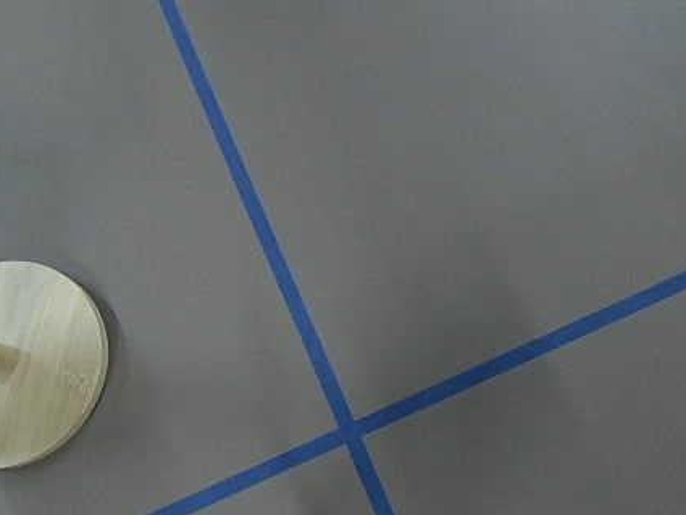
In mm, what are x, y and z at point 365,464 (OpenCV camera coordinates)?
(13, 120, 428)

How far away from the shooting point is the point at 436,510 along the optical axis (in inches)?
16.35

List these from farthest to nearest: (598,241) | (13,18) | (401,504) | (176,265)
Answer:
(13,18) > (176,265) > (598,241) > (401,504)

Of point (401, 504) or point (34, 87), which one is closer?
point (401, 504)

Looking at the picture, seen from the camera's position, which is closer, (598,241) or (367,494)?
(367,494)

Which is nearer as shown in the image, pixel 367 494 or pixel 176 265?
pixel 367 494

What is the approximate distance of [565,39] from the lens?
0.495 meters

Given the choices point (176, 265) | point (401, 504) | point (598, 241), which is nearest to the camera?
point (401, 504)

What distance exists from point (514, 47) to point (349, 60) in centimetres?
10.8

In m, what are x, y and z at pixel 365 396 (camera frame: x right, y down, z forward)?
(0.013, 0.082, 0.440)

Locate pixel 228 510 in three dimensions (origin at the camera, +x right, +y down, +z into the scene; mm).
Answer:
(-67, 147, 430)

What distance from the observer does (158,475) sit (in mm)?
442

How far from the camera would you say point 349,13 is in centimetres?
52.1

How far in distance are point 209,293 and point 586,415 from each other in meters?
0.239

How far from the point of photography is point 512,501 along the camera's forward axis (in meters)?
0.412

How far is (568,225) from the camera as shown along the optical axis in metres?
0.457

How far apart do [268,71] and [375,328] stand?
7.50 inches

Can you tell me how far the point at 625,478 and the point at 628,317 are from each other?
94 mm

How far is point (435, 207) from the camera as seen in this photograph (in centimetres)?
47.1

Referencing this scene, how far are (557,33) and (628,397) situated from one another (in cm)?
24.1

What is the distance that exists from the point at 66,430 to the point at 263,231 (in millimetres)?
167

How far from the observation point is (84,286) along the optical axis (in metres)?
0.484

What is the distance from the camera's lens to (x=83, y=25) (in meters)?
0.544
